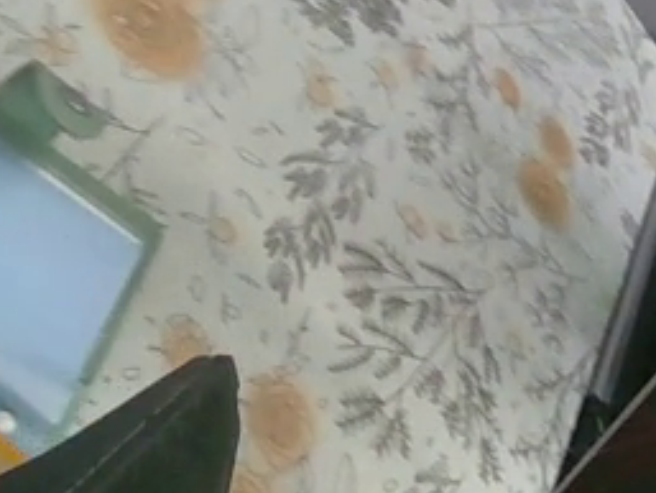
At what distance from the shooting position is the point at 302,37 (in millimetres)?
434

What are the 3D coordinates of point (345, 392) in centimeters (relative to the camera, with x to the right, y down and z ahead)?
(0.7, 4.9, 37.2)

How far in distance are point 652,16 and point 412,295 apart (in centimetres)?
43.3

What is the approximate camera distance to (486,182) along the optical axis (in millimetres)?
485

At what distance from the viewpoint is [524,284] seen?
0.474m

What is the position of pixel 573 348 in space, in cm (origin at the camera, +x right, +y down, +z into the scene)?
(11.0, 4.5, 48.1)

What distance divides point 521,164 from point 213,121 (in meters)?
0.186

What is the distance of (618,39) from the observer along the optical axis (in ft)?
2.148

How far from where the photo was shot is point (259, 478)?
13.13 inches

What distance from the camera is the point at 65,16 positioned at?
0.355 meters

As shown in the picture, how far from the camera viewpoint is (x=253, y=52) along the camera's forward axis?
0.411 m

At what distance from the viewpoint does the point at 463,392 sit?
415 millimetres

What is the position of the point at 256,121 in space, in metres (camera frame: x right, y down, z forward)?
(-0.024, -0.044, 0.396)

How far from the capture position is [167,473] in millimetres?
118
